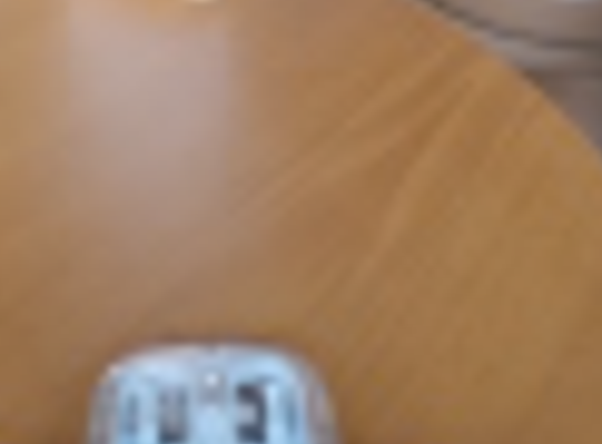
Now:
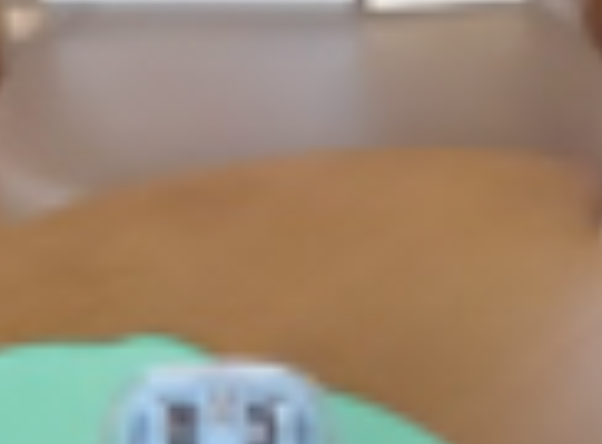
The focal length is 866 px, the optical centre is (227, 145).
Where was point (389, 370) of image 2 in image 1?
out of view
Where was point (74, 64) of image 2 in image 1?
out of view
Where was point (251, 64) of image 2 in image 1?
out of view
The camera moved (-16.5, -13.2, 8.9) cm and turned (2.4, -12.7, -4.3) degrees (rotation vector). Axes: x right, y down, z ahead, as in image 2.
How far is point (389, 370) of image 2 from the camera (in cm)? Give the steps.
Match in image 1: out of view, so can't triangulate
Estimated depth: about 32.6 cm
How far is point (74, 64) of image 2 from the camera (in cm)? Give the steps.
Match in image 1: out of view, so can't triangulate
Estimated depth: about 73.8 cm
